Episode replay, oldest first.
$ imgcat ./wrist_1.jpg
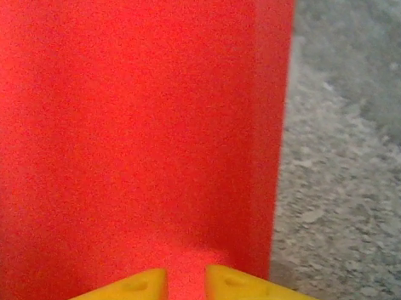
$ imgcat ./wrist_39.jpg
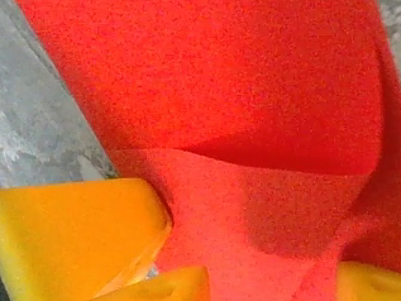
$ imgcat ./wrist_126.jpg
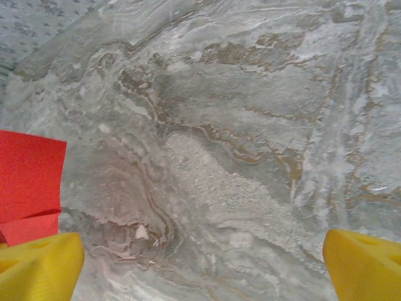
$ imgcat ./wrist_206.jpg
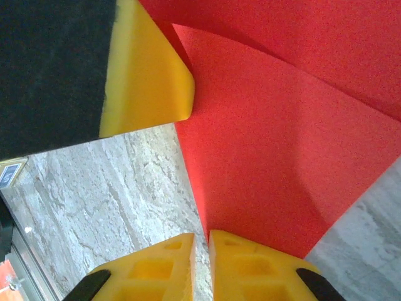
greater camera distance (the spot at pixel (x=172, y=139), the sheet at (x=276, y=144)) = spot at pixel (x=172, y=139)
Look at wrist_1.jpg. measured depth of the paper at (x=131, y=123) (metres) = 0.100
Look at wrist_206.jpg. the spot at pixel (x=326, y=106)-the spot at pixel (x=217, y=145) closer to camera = spot at pixel (x=326, y=106)
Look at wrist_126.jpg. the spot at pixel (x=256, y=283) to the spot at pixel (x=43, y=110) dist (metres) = 0.530
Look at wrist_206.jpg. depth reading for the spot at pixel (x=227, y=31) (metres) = 0.078
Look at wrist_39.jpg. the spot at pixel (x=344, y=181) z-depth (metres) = 0.080
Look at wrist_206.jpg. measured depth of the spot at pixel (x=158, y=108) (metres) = 0.070
